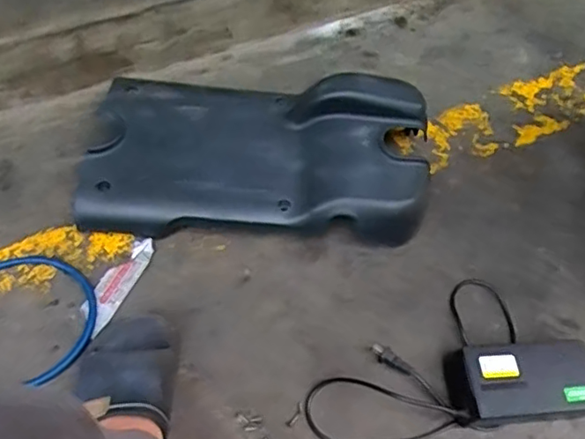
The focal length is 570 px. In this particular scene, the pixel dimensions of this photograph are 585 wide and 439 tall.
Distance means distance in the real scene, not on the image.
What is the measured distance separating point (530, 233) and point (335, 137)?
0.32m

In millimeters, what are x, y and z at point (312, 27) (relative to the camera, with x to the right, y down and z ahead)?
(34, -326, 970)

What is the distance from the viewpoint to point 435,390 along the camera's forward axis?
706 mm

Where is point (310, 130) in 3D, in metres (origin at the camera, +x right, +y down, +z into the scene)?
(0.026, -0.128, 0.817)

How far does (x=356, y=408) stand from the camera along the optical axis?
691 millimetres

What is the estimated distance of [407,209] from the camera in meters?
0.76

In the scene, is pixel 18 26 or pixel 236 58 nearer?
pixel 18 26

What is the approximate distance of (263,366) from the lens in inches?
28.35

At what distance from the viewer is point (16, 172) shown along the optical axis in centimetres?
83.5

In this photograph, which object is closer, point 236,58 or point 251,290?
point 251,290

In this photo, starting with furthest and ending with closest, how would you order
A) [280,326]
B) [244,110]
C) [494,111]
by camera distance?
1. [494,111]
2. [244,110]
3. [280,326]

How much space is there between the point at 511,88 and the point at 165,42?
57.4cm

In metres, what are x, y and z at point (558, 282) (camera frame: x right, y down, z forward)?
(0.369, 0.088, 0.793)

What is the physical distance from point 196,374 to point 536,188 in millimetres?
574

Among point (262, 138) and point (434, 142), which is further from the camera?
point (434, 142)

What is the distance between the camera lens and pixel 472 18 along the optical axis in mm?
1041

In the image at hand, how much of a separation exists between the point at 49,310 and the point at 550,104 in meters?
0.83

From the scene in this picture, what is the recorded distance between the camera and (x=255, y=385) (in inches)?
27.88

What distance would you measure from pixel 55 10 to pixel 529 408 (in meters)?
0.80

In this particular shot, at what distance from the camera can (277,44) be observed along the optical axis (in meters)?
0.97

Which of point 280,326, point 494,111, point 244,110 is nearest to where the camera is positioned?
point 280,326

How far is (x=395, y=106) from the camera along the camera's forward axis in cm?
79.4
